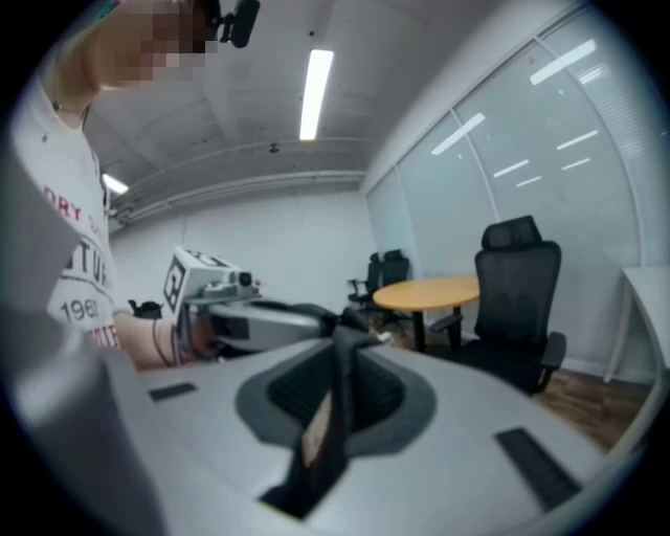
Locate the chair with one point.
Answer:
[517,306]

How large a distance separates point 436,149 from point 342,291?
2593 millimetres

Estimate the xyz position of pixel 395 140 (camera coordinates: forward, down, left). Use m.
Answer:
(1.789, -1.715, -0.789)

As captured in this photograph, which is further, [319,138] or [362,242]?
[362,242]

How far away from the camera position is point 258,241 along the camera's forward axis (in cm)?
267.4

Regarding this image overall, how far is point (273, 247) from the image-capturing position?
107.48 inches

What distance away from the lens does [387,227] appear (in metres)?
2.494

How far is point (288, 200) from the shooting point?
9.235ft

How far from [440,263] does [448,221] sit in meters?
0.479

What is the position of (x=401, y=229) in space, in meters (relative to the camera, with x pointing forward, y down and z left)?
(2.167, -0.500, -0.915)

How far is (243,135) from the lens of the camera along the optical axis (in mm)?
2085

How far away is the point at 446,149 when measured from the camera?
46.11 inches

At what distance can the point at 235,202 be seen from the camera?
2.602m

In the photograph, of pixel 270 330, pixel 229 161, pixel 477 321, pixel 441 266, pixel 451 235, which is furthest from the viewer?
pixel 229 161

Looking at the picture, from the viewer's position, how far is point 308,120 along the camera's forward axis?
1.441m

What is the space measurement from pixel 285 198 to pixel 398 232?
2.144m

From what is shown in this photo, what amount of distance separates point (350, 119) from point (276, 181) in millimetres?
1707

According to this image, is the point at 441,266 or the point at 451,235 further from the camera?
the point at 441,266
